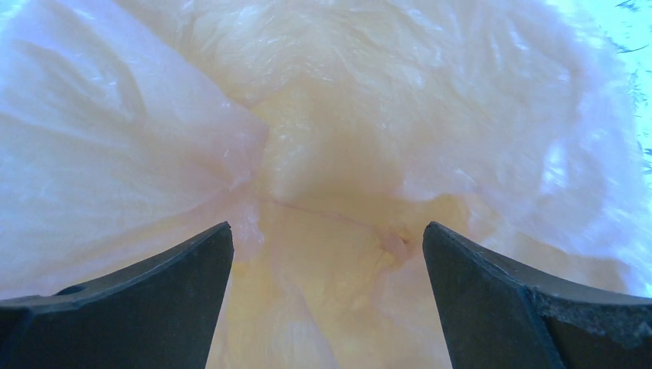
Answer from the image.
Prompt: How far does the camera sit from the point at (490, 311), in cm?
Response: 8.7

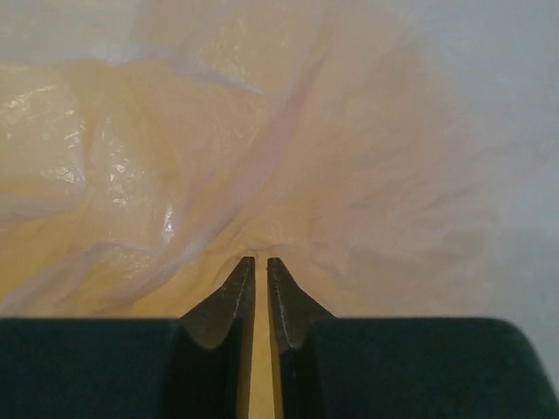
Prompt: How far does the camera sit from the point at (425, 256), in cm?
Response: 15.9

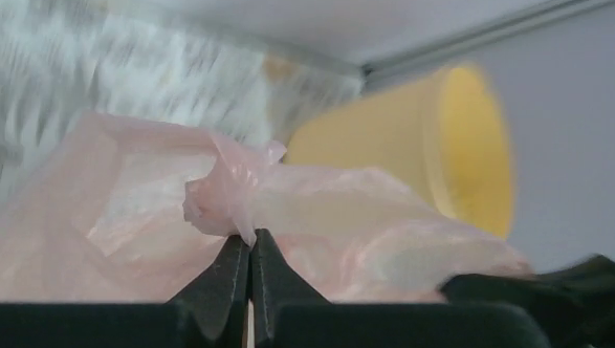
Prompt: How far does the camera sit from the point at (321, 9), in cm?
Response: 63.3

